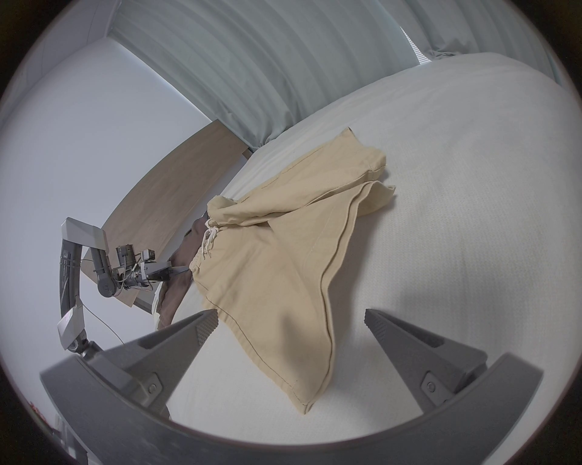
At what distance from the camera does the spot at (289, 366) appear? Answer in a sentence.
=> The camera is separated from the spot at (289, 366) by 10.9 centimetres.
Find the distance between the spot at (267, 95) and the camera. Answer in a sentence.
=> The spot at (267, 95) appears at a camera distance of 89.2 centimetres.
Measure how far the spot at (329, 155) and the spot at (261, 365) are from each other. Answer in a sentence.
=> The 3D distance between the spot at (329, 155) and the spot at (261, 365) comes to 34.9 centimetres.
